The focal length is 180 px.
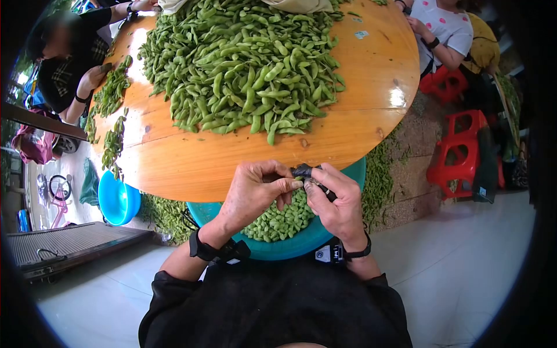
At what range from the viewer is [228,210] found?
0.23 metres

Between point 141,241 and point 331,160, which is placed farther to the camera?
point 141,241

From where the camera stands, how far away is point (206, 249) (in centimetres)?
24.3

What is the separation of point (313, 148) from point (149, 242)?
129.4 cm

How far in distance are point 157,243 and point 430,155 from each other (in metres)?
2.24

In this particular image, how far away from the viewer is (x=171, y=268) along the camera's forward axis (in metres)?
0.24

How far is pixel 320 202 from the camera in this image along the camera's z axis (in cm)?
22.4

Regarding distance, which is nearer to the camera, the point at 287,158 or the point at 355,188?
the point at 355,188

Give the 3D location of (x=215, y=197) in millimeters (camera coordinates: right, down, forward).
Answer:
(-98, 61, 311)

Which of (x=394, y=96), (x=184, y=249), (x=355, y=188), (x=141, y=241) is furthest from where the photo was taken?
(x=141, y=241)

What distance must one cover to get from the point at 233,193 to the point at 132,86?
411 millimetres

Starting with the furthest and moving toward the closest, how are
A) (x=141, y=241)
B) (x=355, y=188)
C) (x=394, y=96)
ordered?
(x=141, y=241)
(x=394, y=96)
(x=355, y=188)

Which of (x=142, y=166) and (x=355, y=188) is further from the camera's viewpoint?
(x=142, y=166)

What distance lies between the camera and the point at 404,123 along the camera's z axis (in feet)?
3.52

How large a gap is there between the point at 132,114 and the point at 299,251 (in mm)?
482

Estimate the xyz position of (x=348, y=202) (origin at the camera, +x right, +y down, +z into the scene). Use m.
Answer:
(0.105, 0.050, 0.214)

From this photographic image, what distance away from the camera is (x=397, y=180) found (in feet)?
3.43

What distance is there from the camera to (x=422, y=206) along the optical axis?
1031 mm

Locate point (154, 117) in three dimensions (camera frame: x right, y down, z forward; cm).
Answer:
(-25.0, -10.2, 32.0)

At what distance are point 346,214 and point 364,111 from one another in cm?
21.1

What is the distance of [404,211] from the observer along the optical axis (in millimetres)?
1038

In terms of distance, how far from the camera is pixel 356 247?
0.769 feet

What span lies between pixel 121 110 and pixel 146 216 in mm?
1032
